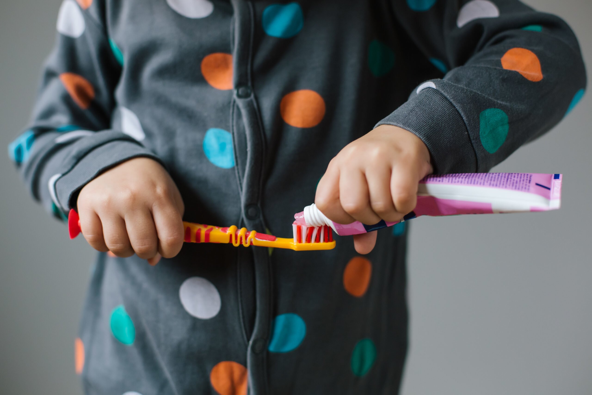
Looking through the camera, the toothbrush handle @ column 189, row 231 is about 33.3 centimetres away.
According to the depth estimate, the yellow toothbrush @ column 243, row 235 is 32.5 centimetres from the camera.
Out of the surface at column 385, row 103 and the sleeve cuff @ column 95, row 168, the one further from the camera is the surface at column 385, row 103.
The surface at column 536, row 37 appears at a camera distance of 34.2 centimetres.
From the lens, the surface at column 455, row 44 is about 37.0 centimetres away.
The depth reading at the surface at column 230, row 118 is 37.8 centimetres.
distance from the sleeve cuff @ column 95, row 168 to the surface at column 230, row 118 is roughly 9.6 centimetres
